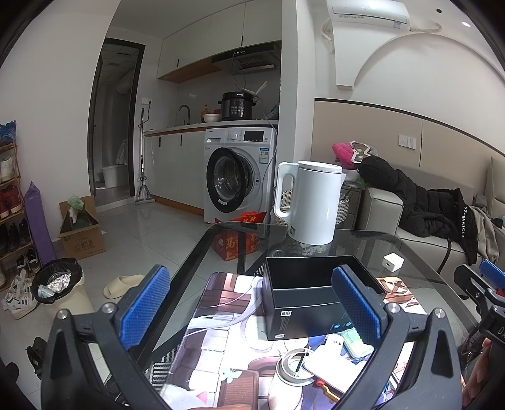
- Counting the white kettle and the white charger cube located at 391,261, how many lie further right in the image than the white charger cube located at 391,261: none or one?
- None
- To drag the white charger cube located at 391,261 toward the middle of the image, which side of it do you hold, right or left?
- Left
